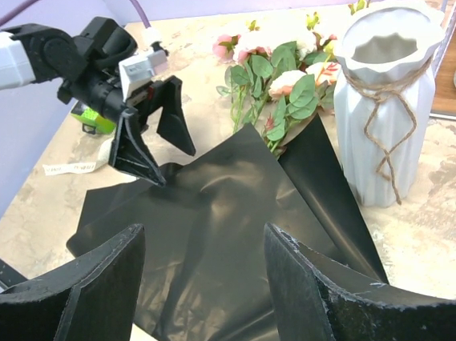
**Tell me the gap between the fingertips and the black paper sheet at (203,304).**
roughly 32.2 cm

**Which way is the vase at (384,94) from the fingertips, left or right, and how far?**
13.7 cm right

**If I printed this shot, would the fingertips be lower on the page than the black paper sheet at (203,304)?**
no

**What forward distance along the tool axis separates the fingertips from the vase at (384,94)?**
roughly 12.8 cm

